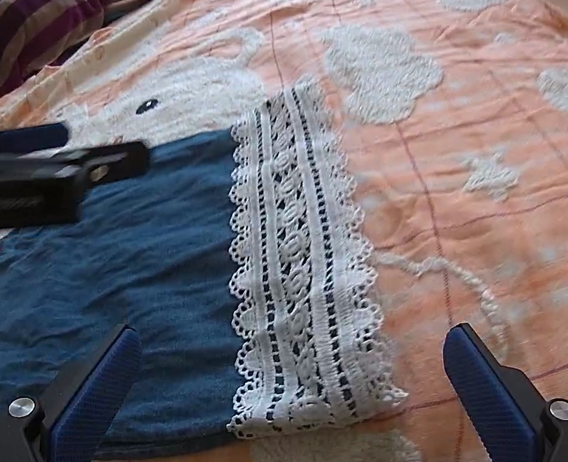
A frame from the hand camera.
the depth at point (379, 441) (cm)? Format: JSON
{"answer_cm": 12.4}

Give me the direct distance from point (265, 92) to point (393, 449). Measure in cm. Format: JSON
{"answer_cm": 28.1}

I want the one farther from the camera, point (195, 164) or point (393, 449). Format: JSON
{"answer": "point (195, 164)"}

